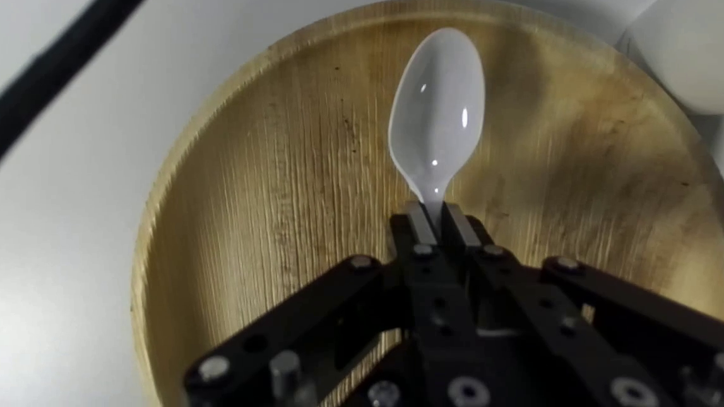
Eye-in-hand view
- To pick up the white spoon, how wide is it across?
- Approximately 1.4 in
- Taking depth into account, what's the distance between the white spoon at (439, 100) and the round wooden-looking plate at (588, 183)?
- Approximately 3.4 in
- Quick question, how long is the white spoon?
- Approximately 2.4 in
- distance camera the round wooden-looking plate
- Approximately 7.7 in
